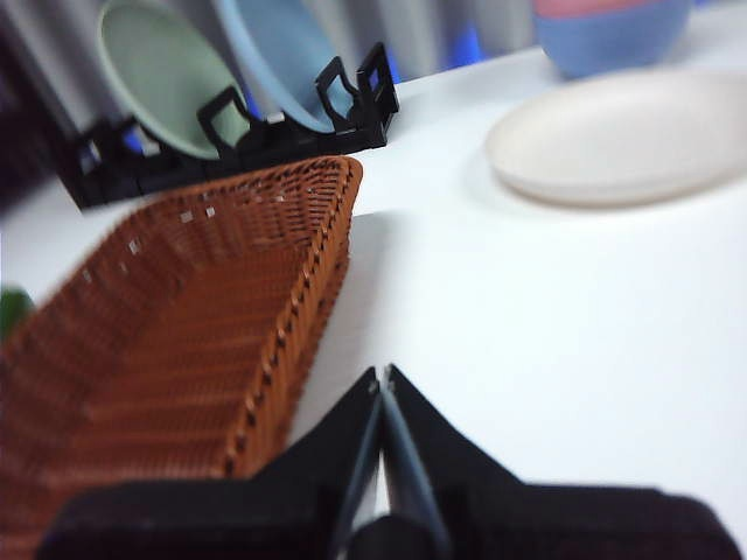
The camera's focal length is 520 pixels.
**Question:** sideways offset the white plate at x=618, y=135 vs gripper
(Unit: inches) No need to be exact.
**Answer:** 7 in to the right

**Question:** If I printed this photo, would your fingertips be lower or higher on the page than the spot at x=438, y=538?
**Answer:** higher

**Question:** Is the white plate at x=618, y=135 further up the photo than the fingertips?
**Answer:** yes

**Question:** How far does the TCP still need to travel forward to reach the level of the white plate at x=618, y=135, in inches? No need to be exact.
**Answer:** approximately 13 in

